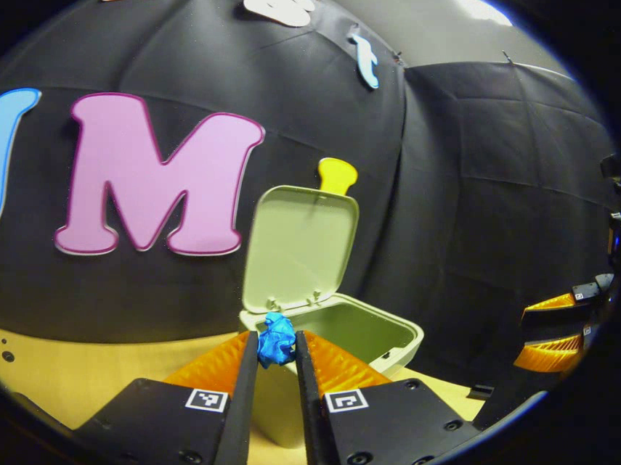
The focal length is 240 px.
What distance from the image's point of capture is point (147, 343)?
0.41m

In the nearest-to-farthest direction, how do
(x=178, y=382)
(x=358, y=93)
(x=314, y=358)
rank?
(x=178, y=382) < (x=314, y=358) < (x=358, y=93)

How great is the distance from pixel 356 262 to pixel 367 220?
167 millimetres

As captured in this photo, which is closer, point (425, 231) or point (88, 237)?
point (88, 237)

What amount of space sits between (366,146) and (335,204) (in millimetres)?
455

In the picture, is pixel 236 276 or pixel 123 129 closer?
pixel 123 129

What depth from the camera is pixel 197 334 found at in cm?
44.9

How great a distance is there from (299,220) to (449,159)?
0.87 metres

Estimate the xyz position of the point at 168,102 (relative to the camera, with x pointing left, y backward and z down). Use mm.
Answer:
(227, -276, -252)

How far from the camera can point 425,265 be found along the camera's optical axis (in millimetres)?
845

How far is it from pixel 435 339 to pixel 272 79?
1.08 m

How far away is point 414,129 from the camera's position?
0.87 metres

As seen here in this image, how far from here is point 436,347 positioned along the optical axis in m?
0.71

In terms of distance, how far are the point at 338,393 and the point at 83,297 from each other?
0.46 metres

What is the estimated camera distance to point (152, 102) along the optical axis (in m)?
0.26

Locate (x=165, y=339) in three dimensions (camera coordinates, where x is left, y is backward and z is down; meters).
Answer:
(0.319, -0.405, 0.285)

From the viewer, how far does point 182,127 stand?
1.013 ft

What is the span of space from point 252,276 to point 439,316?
0.83 metres

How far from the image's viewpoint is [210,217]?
1.270 feet

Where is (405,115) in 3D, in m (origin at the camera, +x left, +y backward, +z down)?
(-0.466, -0.889, -0.601)

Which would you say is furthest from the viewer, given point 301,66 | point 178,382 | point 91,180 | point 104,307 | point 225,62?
point 301,66

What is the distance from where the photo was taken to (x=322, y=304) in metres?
0.37

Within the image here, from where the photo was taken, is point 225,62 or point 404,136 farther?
point 404,136
